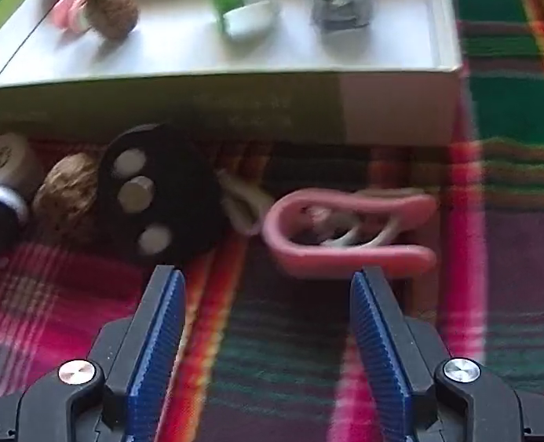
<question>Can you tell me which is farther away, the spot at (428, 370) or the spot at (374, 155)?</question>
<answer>spot at (374, 155)</answer>
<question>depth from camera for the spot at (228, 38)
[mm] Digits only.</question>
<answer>217</answer>
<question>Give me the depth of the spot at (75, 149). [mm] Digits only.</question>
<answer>195</answer>
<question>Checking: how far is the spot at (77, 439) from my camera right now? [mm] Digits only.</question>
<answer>69</answer>
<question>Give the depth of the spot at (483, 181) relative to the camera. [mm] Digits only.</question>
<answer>152</answer>
